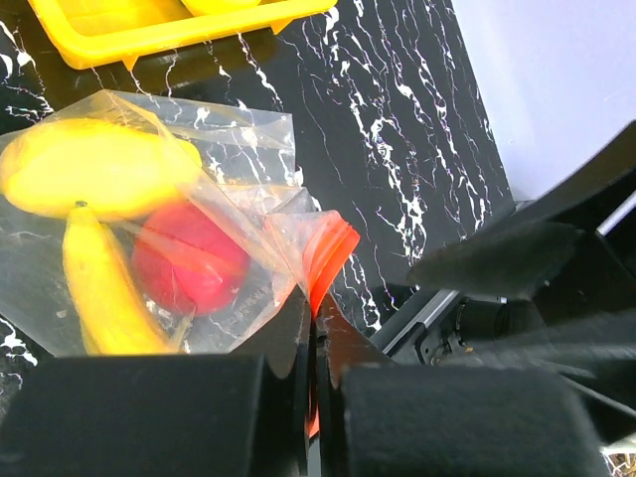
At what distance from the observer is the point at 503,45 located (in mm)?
608

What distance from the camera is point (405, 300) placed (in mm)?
486

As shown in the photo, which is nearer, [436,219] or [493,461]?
[493,461]

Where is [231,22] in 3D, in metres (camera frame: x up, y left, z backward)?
(0.165, 0.067, -0.289)

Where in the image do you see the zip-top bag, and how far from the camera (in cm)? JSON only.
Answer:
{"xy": [230, 149], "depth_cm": 35.0}

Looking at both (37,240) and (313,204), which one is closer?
(37,240)

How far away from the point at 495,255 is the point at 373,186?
287 mm

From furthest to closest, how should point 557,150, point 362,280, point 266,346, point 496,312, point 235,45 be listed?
point 557,150 > point 496,312 > point 362,280 > point 235,45 > point 266,346

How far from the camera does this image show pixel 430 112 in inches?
20.94

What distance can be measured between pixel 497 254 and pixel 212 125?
0.262 m

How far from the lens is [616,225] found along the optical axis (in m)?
0.178

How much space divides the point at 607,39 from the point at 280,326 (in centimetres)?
65.7

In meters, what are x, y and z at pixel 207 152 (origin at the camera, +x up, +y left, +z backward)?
(0.078, 0.098, -0.337)

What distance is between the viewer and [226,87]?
350mm

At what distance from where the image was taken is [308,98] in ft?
1.332

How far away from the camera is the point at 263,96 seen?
373mm

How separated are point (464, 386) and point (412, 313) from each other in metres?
0.479

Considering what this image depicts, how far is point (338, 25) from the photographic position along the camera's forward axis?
1.430 ft

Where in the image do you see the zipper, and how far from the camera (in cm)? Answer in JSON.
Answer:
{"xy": [333, 253], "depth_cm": 12.5}
